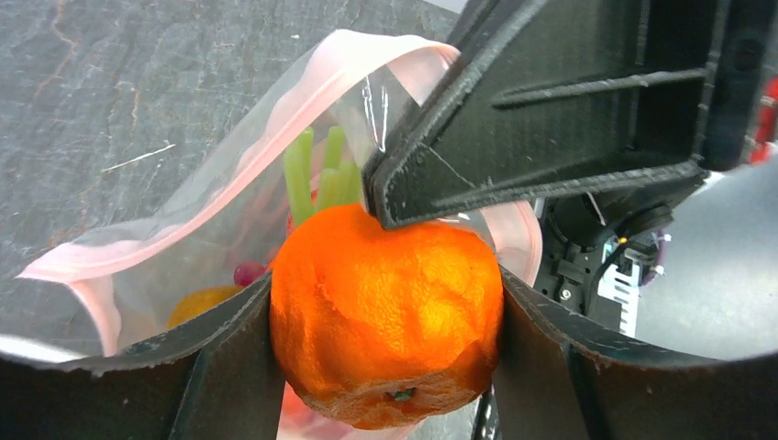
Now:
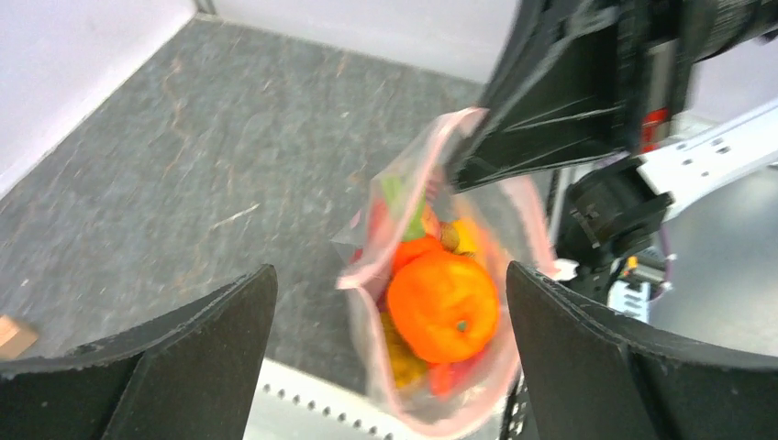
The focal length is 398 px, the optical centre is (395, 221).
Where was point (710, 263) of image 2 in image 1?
[702, 246]
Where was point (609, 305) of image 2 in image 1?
[596, 291]
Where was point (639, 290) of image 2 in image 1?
[629, 273]
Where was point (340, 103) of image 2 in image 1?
[290, 21]
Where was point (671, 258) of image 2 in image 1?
[665, 240]
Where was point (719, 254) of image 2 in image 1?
[712, 236]
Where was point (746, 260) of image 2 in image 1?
[737, 244]
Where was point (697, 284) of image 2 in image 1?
[689, 269]
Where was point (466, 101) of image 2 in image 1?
[446, 36]
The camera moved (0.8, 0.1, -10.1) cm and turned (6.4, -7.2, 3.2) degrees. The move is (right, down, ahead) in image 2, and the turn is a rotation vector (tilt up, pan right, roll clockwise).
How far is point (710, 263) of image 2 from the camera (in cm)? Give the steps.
Match in image 1: (702, 246)
Lens distortion: small
Corrected for the turn = (702, 246) rotated by (-6.4, 7.2, -3.2) degrees = (798, 276)
Shift in x = 798 − 710 = 88 px
Pixels from centre = 798 − 395 = 403 px
Depth = (focal length × move right − pixels from centre × move ahead) ÷ shift = (398 × 0.8 − 403 × (-10.1)) ÷ 88 = (318.4 − (-4070.3)) ÷ 88 = 4388.7 ÷ 88 = 49.9 cm
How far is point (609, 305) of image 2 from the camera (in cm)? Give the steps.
Match in image 1: (596, 291)
Lens distortion: small
Corrected for the turn = (596, 291) rotated by (-6.4, 7.2, -3.2) degrees = (675, 331)
Shift in x = 675 − 609 = 66 px
Pixels from centre = 675 − 395 = 280 px
Depth = (focal length × move right − pixels from centre × move ahead) ÷ shift = (398 × 0.8 − 280 × (-10.1)) ÷ 66 = (318.4 − (-2828)) ÷ 66 = 3146.4 ÷ 66 = 47.7 cm
